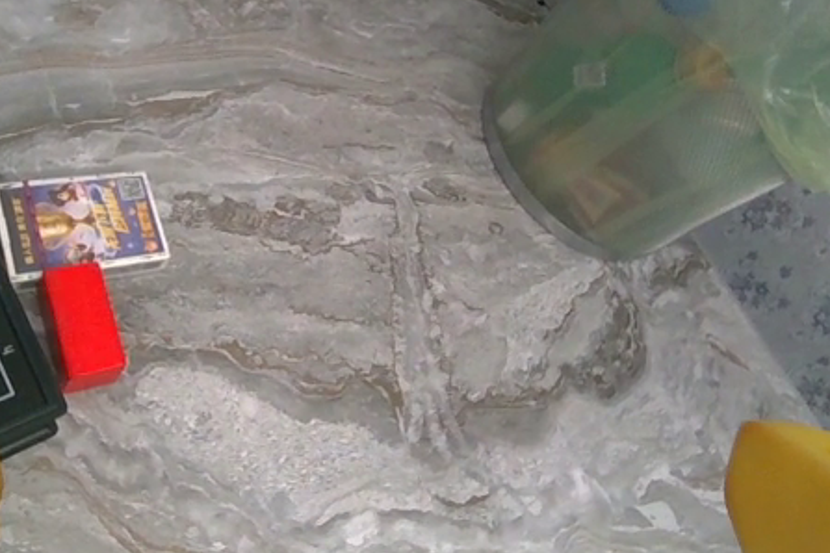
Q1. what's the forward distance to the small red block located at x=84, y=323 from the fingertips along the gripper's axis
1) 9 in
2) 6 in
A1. 1) 9 in

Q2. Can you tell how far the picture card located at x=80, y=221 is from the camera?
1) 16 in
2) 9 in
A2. 1) 16 in

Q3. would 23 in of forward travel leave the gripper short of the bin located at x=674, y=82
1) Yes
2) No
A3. 2) No

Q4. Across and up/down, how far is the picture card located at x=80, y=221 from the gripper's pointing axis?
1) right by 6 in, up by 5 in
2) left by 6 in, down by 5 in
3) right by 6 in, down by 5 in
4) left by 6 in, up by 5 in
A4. 2) left by 6 in, down by 5 in

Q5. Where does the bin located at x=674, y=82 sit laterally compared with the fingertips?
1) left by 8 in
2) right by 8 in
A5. 2) right by 8 in

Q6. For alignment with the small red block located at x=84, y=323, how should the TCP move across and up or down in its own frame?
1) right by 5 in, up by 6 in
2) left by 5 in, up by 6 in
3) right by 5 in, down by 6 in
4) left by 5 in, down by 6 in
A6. 4) left by 5 in, down by 6 in

